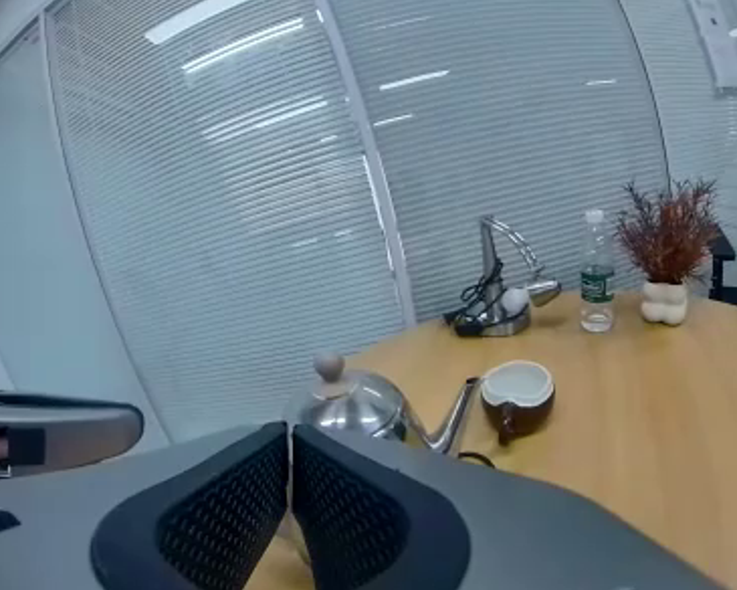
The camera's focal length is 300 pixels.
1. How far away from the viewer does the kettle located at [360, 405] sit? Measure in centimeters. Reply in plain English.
In this image, the depth of the kettle located at [360, 405] is roughly 22.5 cm.
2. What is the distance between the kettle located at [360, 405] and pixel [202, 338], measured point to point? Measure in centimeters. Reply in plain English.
The distance from the kettle located at [360, 405] to pixel [202, 338] is 90.1 cm.
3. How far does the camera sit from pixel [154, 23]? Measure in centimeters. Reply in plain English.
The depth of pixel [154, 23] is 62.8 cm.
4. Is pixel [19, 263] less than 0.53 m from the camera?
No
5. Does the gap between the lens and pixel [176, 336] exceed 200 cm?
No
